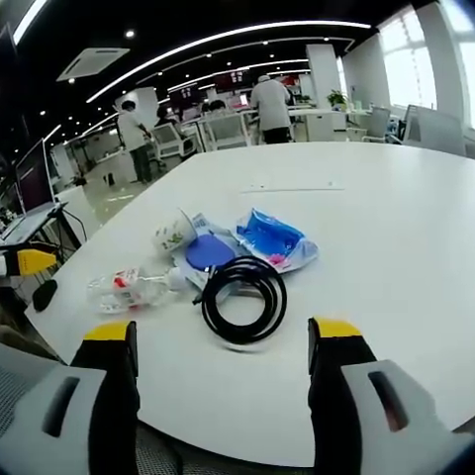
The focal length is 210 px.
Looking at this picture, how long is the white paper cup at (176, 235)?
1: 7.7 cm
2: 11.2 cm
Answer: 1: 7.7 cm
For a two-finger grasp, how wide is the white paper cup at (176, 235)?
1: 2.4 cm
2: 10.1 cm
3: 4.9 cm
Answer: 3: 4.9 cm
